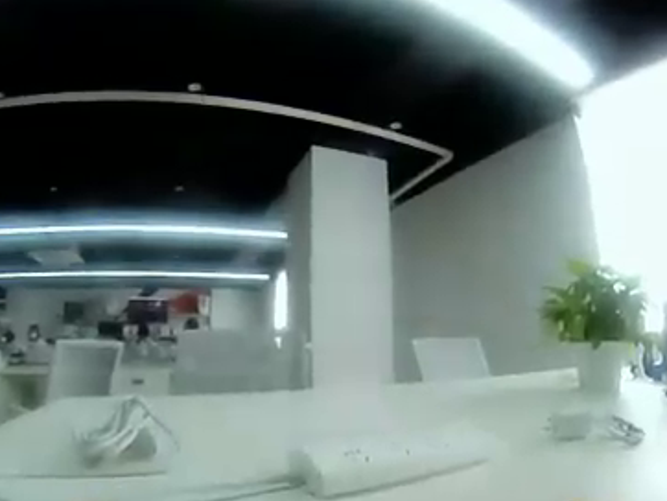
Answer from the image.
> So how far away from us is the potted plant at 592,325 in this picture? Reply in plain English.
Its depth is about 0.84 m.
> What distance is there between the surface at 306,271 and the potted plant at 592,325? Reply in plain English.
About 2.48 m apart.
> Let me know the depth of the white power strip at 395,461. Reply in plain English.
The white power strip at 395,461 sits about 0.31 m away.
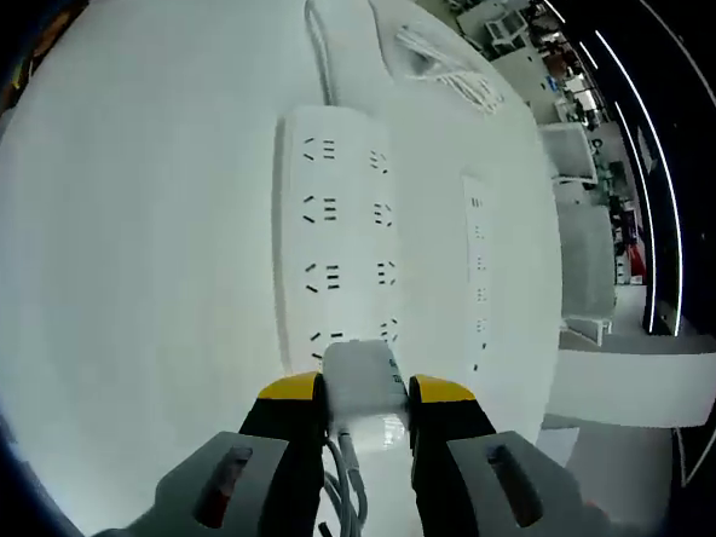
> So how far away from us is the surface at 376,179 in this picture? Reply in plain English.
Its depth is about 0.19 m.
> What distance is there between the power strip at 338,224 and the surface at 376,179? Reply in plain English.
About 0.05 m apart.
> Let me know the depth of the power strip at 338,224. Reply in plain English.
The power strip at 338,224 sits about 0.18 m away.
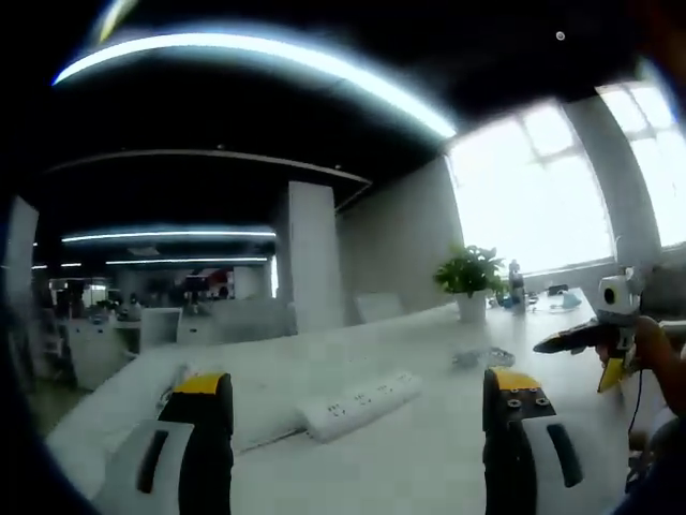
> So how far away from us is the surface at 300,380 in this picture? Reply in plain English.
Its depth is about 0.45 m.
> What distance is there between the power strip at 360,390 and the potted plant at 472,281? Reply in plain English.
About 0.79 m apart.
> Let me know the depth of the power strip at 360,390. Reply in plain English.
The power strip at 360,390 sits about 0.32 m away.
